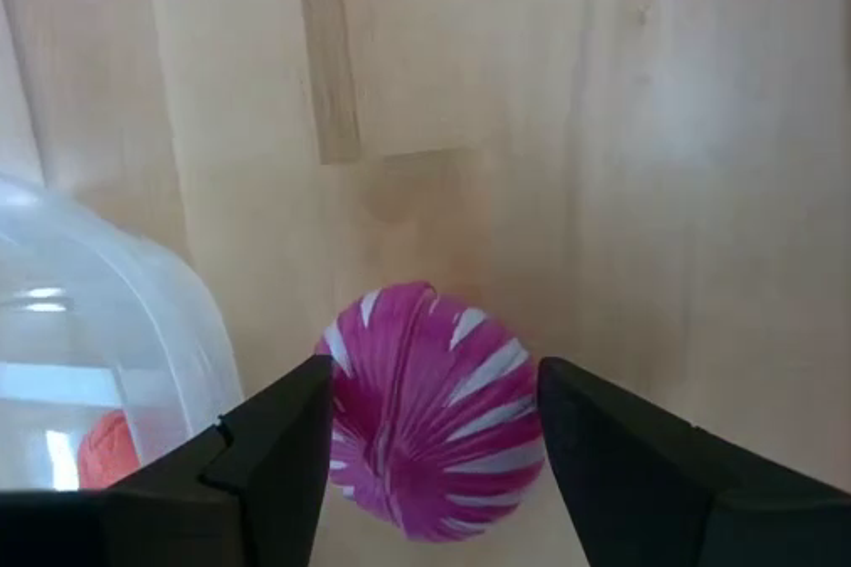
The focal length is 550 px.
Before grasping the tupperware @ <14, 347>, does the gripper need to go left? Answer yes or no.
yes
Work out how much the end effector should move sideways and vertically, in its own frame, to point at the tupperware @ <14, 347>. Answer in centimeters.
left by 13.4 cm, down by 2.5 cm
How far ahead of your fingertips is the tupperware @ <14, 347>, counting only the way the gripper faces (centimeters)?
6.4 cm
